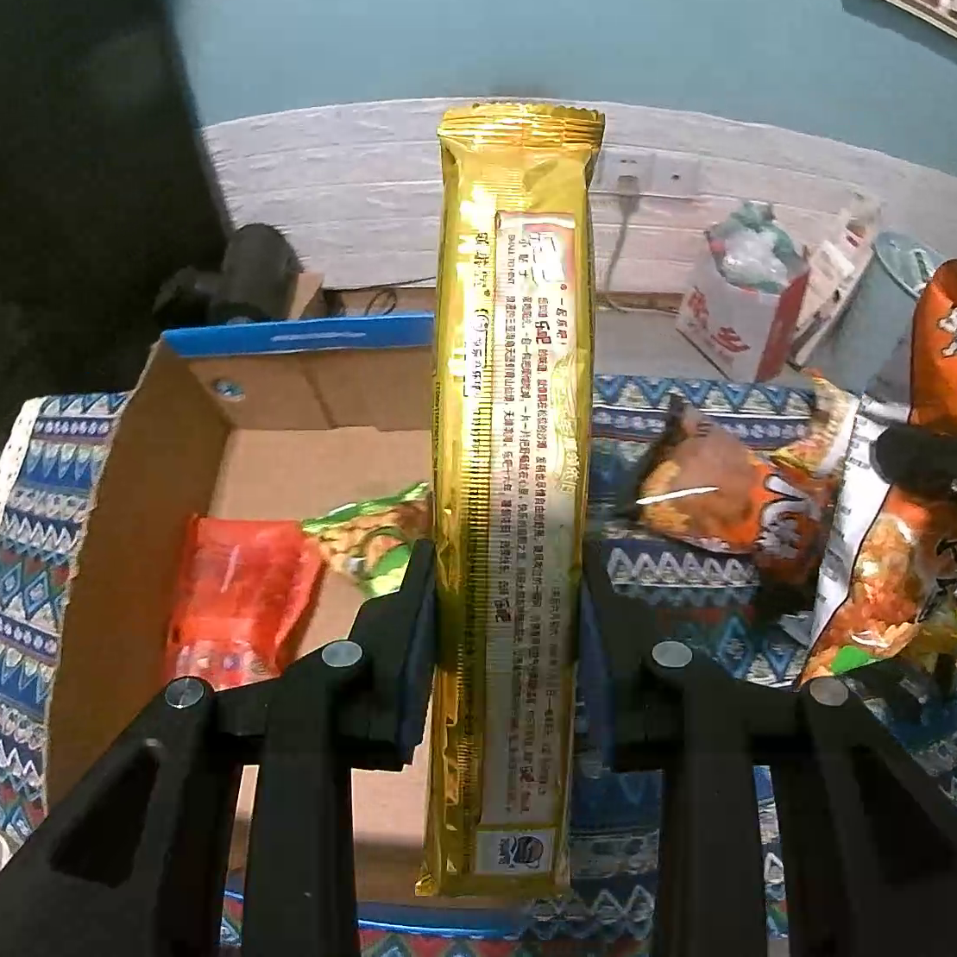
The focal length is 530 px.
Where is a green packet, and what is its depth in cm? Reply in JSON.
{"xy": [376, 535], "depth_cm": 27.6}
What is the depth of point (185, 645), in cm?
26.2
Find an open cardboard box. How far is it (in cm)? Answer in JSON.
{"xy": [160, 456], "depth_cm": 28.9}
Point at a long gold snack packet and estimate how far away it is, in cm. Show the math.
Position in the image: (514, 353)
Edges: (434, 496), (584, 503)
Apparent span = √((584 − 434)² + (503 − 496)²) = 150 px
Physical span ≈ 3.0 cm
Depth = focal length × physical span ÷ apparent span = 530 × 3.0 ÷ 150 = 10.6 cm
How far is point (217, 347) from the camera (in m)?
0.30
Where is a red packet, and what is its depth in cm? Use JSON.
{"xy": [238, 595], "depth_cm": 27.9}
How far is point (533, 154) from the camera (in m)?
0.11
